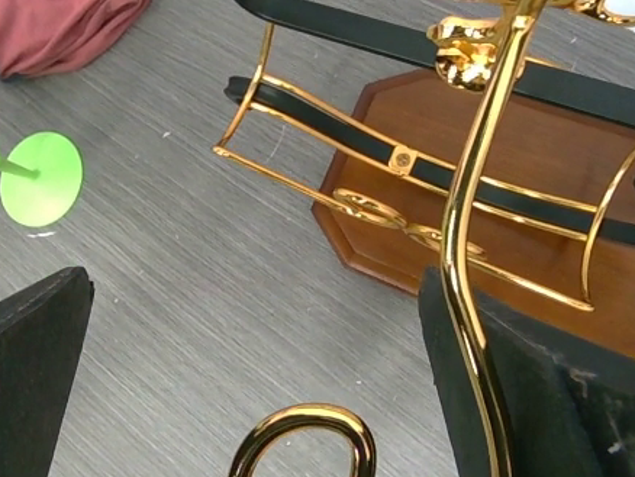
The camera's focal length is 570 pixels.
I'd like the distance from the camera to point [479, 251]. [m] Round it.
=> 0.34
If you stretched a string from point [119, 341] straight to point [284, 267], how long would it be? [m] Round it.
=> 0.13
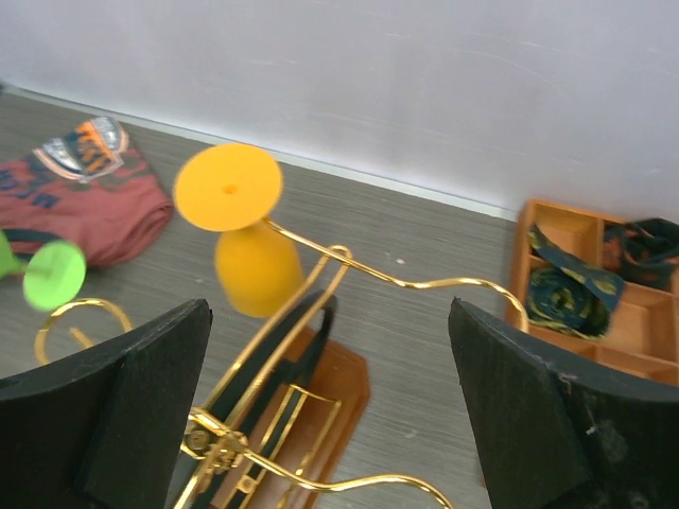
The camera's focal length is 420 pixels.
I'd like the distance from the camera to point [174, 436]. [m] Round it.
=> 0.12
If you stretched a string from point [209, 431] straight to point [388, 439], how long would it be? [m] Round it.
=> 0.31
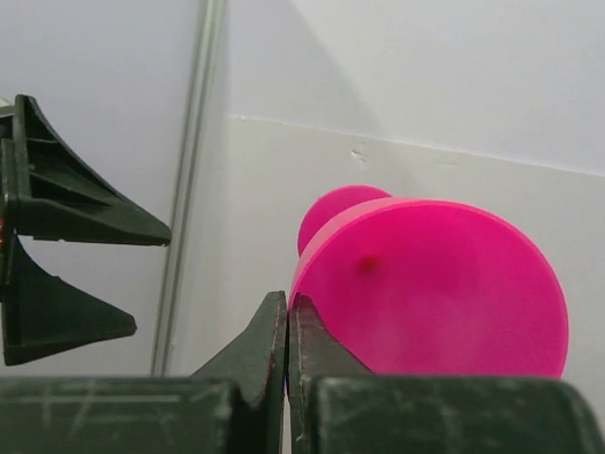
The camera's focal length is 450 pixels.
I'd like the distance from the camera to point [133, 295]. [m] Round it.
=> 0.83
If you stretched a string from point [15, 25] straight to point [216, 68], how long would it be? [m] Round it.
=> 0.30
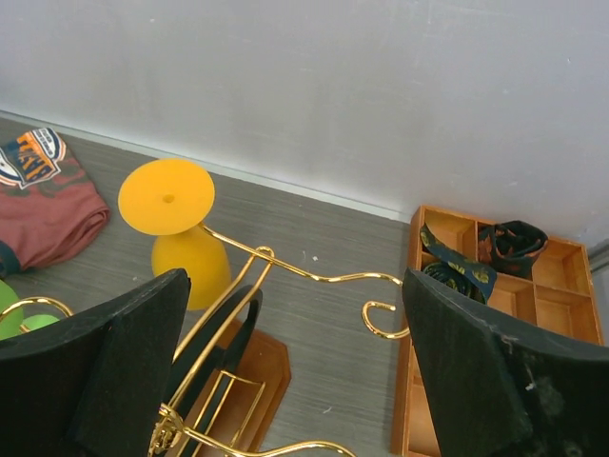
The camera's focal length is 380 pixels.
I'd like the distance from the camera to point [518, 297]. [m] Round it.
=> 0.55
If you stretched a string from point [221, 177] straight to point [436, 419], how long would it be? [m] Round it.
=> 0.56
